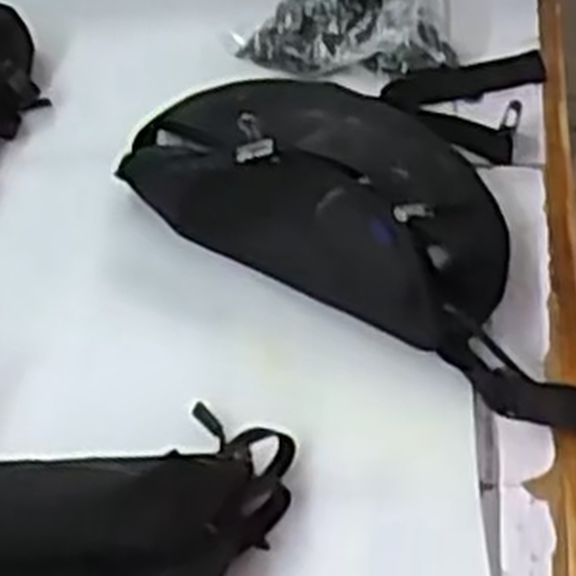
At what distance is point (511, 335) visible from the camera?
0.72 metres

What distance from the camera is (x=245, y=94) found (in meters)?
0.79

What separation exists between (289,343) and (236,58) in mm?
291

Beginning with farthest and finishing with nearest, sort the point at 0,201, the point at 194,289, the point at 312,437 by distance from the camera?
the point at 0,201, the point at 194,289, the point at 312,437

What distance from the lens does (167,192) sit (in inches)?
30.34

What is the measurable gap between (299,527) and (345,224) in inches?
7.38

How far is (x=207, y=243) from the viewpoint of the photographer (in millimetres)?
776

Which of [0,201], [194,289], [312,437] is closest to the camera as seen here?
[312,437]

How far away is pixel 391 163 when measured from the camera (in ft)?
2.47

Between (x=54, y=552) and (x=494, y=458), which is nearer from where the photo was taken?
(x=54, y=552)

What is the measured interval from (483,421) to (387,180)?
0.524 feet

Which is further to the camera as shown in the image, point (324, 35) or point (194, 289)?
point (324, 35)

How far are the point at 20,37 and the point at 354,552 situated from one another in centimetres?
52.0

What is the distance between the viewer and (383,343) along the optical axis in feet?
2.31

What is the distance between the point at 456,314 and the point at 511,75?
254 mm

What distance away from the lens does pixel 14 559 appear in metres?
0.60

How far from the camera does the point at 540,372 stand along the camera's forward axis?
27.49 inches

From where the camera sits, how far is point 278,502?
0.64m

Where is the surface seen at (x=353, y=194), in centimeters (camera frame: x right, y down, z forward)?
(4.1, -5.8, 71.9)

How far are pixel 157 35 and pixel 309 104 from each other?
0.642 ft

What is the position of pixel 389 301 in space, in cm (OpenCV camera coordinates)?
(6.2, 0.8, 70.8)

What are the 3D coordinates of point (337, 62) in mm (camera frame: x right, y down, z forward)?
(38, -173, 879)
